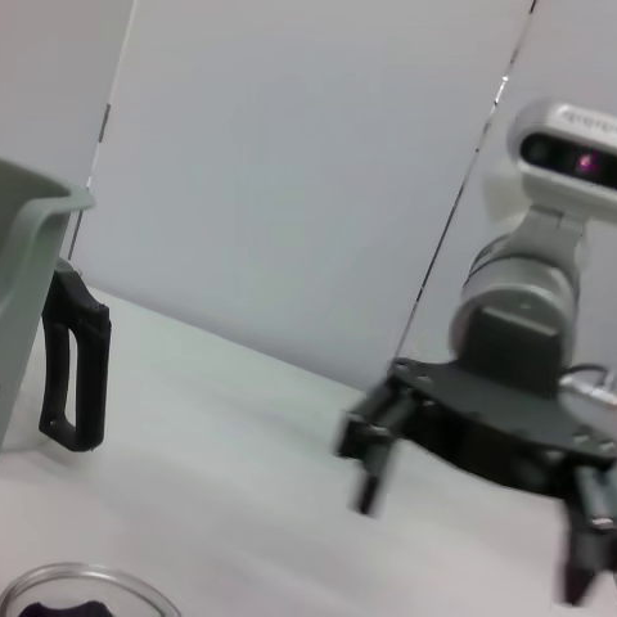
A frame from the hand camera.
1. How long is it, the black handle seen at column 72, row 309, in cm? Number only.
10.8
